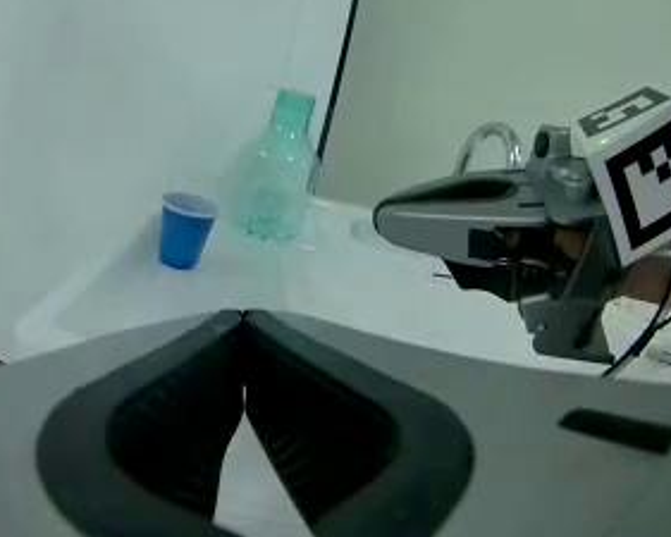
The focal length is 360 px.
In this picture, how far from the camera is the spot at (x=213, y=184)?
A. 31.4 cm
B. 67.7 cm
B. 67.7 cm
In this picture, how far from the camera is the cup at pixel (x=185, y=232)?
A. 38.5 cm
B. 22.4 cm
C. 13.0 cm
A. 38.5 cm
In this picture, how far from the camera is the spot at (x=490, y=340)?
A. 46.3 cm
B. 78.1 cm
A. 46.3 cm
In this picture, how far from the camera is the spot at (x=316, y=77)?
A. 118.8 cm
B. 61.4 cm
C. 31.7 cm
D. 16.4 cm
B. 61.4 cm
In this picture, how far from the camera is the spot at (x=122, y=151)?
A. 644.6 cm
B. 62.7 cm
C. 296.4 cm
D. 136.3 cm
B. 62.7 cm
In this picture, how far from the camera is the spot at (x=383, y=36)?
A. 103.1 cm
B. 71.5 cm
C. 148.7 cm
B. 71.5 cm
